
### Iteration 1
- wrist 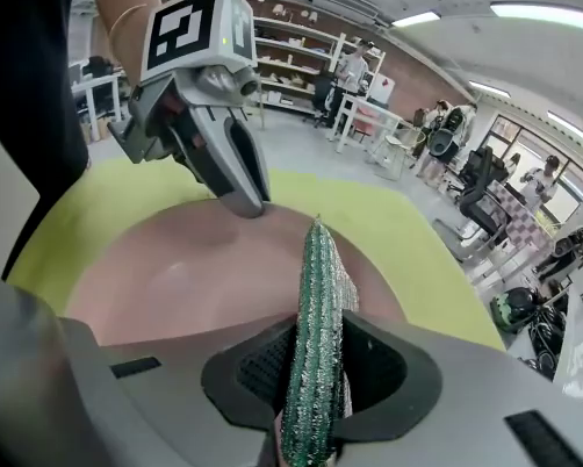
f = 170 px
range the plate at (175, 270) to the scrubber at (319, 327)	6 inches
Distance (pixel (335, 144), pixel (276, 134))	38 inches

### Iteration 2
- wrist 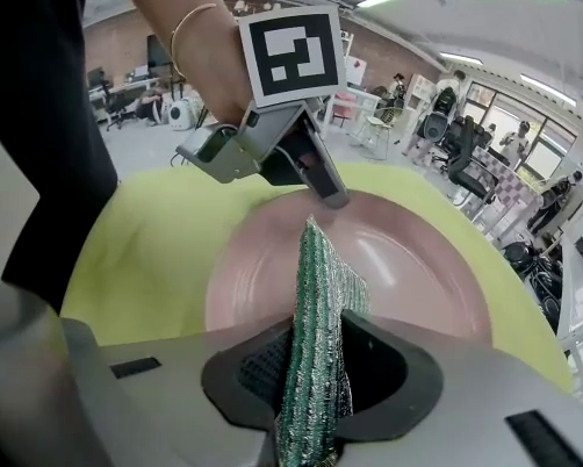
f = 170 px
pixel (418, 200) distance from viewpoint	12 inches
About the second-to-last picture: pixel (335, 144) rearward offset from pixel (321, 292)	101 inches

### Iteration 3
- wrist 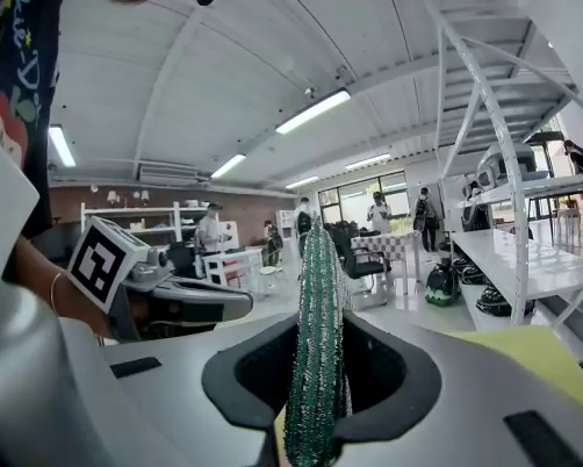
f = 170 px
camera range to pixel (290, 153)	166 inches
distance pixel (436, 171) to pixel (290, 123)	174 inches
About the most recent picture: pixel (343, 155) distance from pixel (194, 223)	162 inches
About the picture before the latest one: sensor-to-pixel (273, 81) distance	4 inches
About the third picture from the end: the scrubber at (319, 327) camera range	3 inches
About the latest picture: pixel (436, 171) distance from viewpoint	150 inches
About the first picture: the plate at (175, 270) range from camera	7 inches
